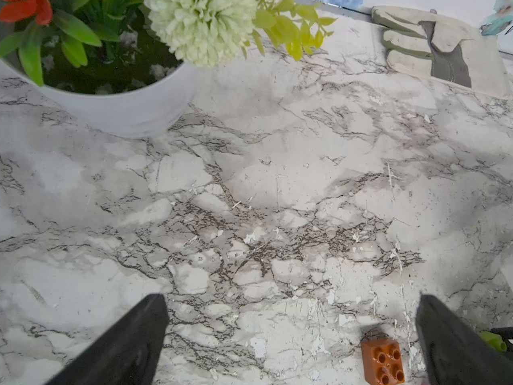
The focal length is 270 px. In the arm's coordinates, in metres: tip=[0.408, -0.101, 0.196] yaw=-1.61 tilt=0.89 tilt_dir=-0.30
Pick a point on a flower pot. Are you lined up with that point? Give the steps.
Flower pot: pixel (137, 113)
Spot straight below the gripper: (230, 282)
Error right in the picture ≈ -0.083 m
Error up in the picture ≈ 0.109 m
Picture right, in the arm's axes = (cos(yaw), sin(yaw)) = (cos(-1.61), sin(-1.61)) = (-0.039, -0.999)
Picture up, in the arm's axes = (-sin(yaw), cos(yaw)) = (0.999, -0.039)
Move = error right × picture right + error up × picture up = -0.083 × (-0.039, -0.999) + 0.109 × (0.999, -0.039) = (0.112, 0.079) m
Goal = tip + move = (0.408, -0.101) + (0.112, 0.079) = (0.520, -0.022) m
Distance to move = √(0.112² + 0.079²) = 0.137 m
Lined up (within 0.02 m)? 0.137 ≥ 0.02, so no
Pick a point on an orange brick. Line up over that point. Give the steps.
Orange brick: pixel (381, 352)
Spot straight below the gripper: (230, 282)
Error right in the picture ≈ 0.143 m
Error up in the picture ≈ -0.057 m
Picture right, in the arm's axes = (cos(yaw), sin(yaw)) = (cos(-1.61), sin(-1.61)) = (-0.039, -0.999)
Picture up, in the arm's axes = (-sin(yaw), cos(yaw)) = (0.999, -0.039)
Move = error right × picture right + error up × picture up = 0.143 × (-0.039, -0.999) + (-0.057) × (0.999, -0.039) = (-0.063, -0.141) m
Goal = tip + move = (0.408, -0.101) + (-0.063, -0.141) = (0.345, -0.242) m
Distance to move = √((-0.063)² + (-0.141)²) = 0.154 m
Lined up already (within 0.02 m)? 0.154 ≥ 0.02, so no
